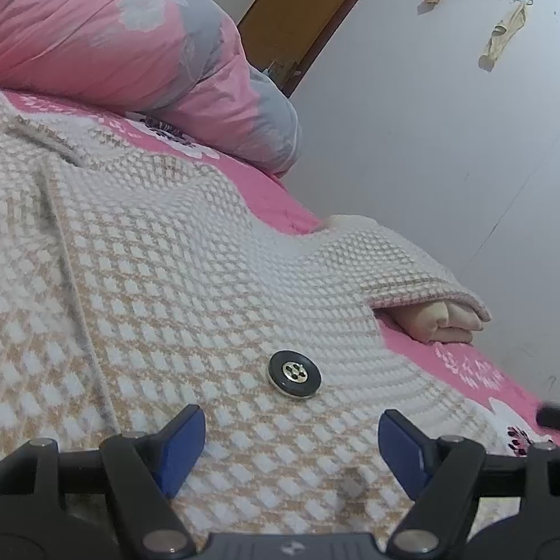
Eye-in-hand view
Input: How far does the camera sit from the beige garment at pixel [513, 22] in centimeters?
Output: About 125.6 centimeters.
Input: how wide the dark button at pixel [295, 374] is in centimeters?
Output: About 2.7 centimeters.
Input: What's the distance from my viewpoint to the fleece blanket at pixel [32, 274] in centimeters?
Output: About 16.9 centimeters.
